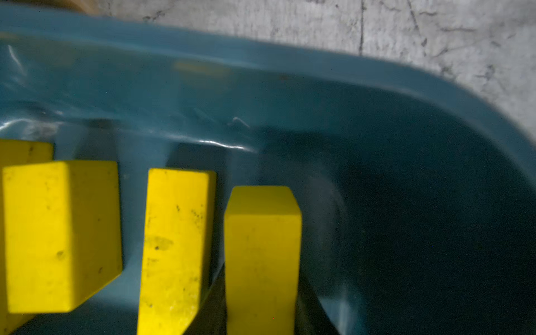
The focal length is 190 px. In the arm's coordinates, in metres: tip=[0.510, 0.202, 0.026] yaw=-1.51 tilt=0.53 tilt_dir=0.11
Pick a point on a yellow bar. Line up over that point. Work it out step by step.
Yellow bar: at (261, 254)
Where the gripper would land: (262, 269)
Error right in the image ≈ 0.001 m
Error up in the image ≈ 0.019 m
Image right, in the arm's axes = (cos(yaw), sin(yaw)) = (cos(-1.51), sin(-1.51)) = (0.061, -0.998)
Image up, in the arm's axes = (-sin(yaw), cos(yaw)) = (0.998, 0.061)
Move = error right * image right + error up * image up = 0.001 * (0.061, -0.998) + 0.019 * (0.998, 0.061) = (0.019, 0.000) m
New position = tip + move = (0.510, 0.202) + (0.019, 0.000) = (0.529, 0.202) m
Length of the move = sqrt(0.019^2 + 0.000^2) = 0.019 m
Lined up before the move (within 0.02 m)? 0.019 < 0.02, so yes
